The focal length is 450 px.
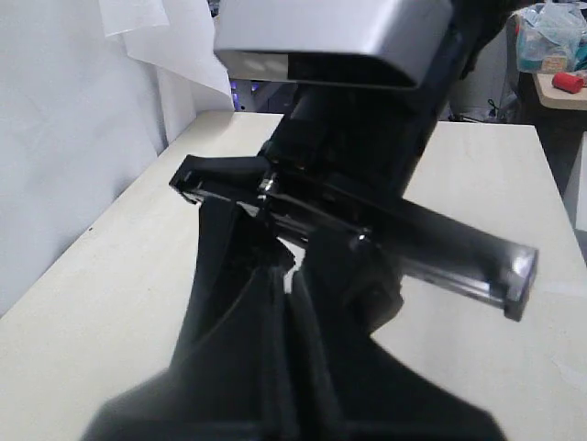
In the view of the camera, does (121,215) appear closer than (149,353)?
No

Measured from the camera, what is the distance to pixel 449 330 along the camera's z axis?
0.51 metres

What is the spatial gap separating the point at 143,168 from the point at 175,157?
0.250 ft

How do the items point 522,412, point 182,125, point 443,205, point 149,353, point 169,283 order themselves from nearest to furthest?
1. point 522,412
2. point 149,353
3. point 169,283
4. point 443,205
5. point 182,125

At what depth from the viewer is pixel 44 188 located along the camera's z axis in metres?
0.62

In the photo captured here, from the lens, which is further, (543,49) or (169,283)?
(543,49)

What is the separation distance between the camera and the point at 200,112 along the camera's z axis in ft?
3.49

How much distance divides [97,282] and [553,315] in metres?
0.57

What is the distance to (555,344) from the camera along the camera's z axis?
0.48 metres

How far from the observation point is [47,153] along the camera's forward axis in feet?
2.03

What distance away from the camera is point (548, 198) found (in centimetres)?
69.1

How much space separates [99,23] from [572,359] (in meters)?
0.75

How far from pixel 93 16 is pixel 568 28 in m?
1.30

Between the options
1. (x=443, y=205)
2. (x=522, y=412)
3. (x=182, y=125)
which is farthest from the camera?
(x=182, y=125)

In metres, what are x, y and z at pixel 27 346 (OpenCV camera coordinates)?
(-0.313, 0.173, 0.540)

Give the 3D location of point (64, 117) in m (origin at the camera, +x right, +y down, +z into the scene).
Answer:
(-0.319, -0.117, 0.640)

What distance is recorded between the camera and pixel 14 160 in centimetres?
56.9

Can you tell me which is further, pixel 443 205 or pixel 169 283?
pixel 443 205

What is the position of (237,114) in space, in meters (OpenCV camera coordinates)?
(-0.130, -0.203, 1.063)

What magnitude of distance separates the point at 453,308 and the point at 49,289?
1.729ft

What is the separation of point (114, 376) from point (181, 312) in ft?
0.33

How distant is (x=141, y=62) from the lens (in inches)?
31.53

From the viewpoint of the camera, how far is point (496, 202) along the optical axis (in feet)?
2.28
